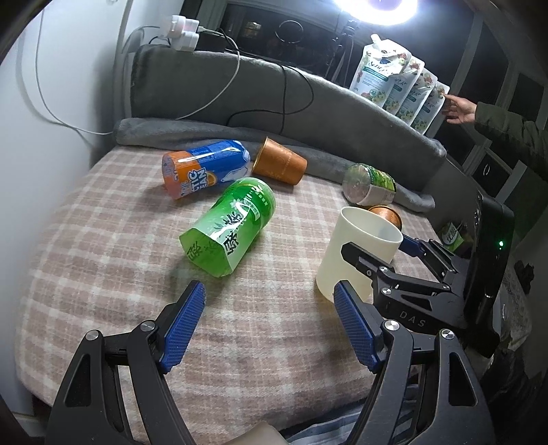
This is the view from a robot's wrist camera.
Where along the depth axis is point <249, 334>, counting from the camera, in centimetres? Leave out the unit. 18.0
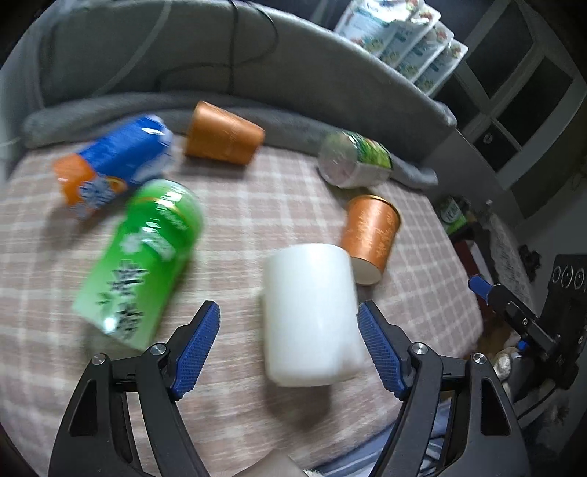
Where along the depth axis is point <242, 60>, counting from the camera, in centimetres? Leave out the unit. 22.3
